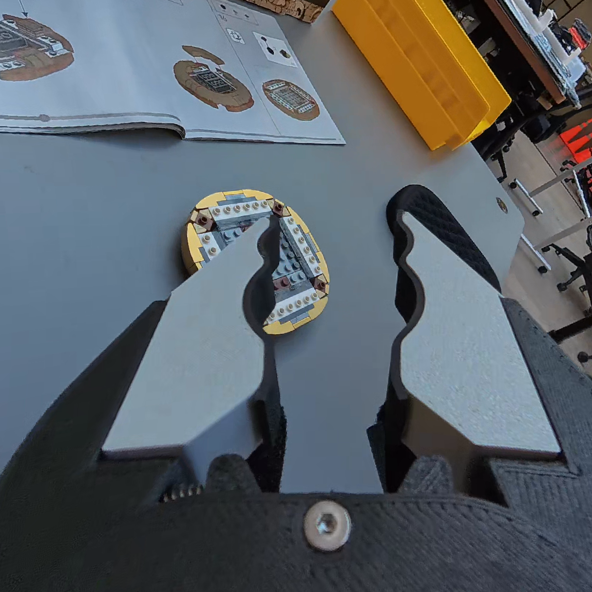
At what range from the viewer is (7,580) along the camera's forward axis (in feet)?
0.19

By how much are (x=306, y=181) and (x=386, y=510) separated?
316 mm

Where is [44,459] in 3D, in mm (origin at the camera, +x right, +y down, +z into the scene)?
(-38, 25, 70)

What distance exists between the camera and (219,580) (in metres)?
0.05

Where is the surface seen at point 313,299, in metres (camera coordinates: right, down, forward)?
(0.014, 0.000, 0.264)

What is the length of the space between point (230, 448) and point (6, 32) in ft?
0.90

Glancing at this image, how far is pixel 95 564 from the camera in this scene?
0.05 metres

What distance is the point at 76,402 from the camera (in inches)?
3.07

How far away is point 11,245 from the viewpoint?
19.2 centimetres

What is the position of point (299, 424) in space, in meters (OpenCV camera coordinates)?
(0.005, 0.073, 0.244)

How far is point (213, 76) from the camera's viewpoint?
1.043 ft

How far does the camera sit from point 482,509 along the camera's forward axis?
5.3 centimetres

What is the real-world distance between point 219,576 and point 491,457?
4.1cm

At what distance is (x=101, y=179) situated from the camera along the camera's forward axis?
228mm

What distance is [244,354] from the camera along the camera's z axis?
0.08 m

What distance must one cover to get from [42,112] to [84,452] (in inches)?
8.68
